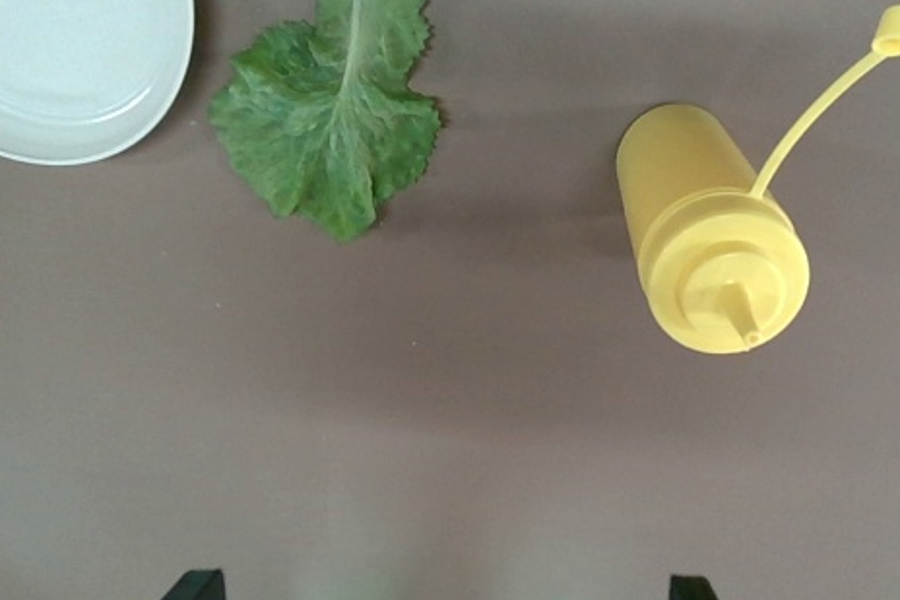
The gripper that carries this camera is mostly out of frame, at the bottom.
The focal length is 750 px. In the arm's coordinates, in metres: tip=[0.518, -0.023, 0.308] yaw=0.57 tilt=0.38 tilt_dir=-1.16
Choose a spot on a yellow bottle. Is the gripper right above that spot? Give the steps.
Yellow bottle: pixel (714, 249)
Spot straight below the gripper: (512, 170)
Offset right in the image ≈ 0.081 m
Offset up in the image ≈ 0.021 m (measured parallel to the ground, though from here the point appears below the landing spot)
Image right, in the arm's axes = (cos(yaw), sin(yaw)) = (cos(0.57), sin(0.57)) = (0.842, 0.540)
Image up, in the arm's axes = (-sin(yaw), cos(yaw)) = (-0.540, 0.842)
Move = offset right * image right + offset up * image up = 0.081 * (0.842, 0.540) + 0.021 * (-0.540, 0.842) = (0.057, 0.061) m
Target = tip + move = (0.518, -0.023) + (0.057, 0.061) = (0.575, 0.038) m
Distance to move = sqrt(0.057^2 + 0.061^2) = 0.083 m
Lined up (within 0.02 m)? 0.083 >= 0.02, so no
